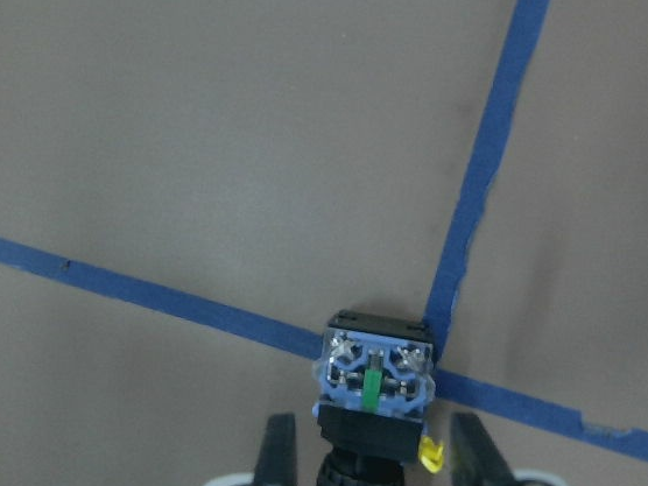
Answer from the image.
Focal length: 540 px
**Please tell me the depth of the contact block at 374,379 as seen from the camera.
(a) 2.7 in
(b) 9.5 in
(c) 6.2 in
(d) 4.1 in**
(c)

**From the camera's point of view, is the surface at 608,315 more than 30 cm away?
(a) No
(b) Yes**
(a)

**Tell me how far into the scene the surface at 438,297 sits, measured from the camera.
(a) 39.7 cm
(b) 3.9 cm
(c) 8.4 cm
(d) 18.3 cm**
(d)

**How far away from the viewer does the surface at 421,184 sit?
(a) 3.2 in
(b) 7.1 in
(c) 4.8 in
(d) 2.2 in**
(b)

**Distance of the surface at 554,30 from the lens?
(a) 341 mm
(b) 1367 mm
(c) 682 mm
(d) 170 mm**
(d)

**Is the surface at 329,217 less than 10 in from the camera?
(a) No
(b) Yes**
(b)

